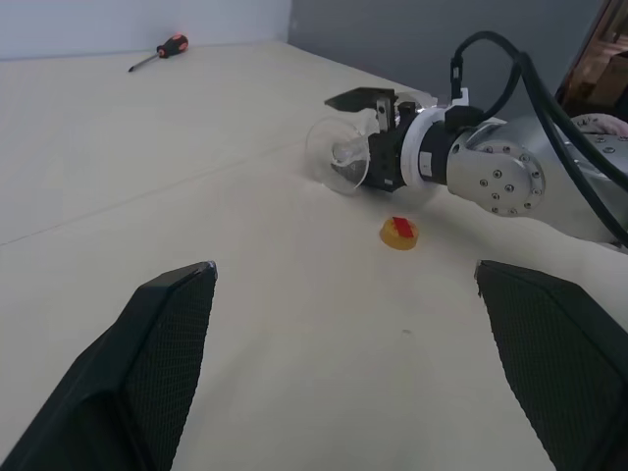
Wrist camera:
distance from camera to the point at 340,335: 25.4 centimetres
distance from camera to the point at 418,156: 32.0 centimetres
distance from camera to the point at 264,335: 24.6 centimetres
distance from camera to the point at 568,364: 6.7 centimetres
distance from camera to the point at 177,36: 68.9 centimetres
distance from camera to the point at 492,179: 27.4 centimetres
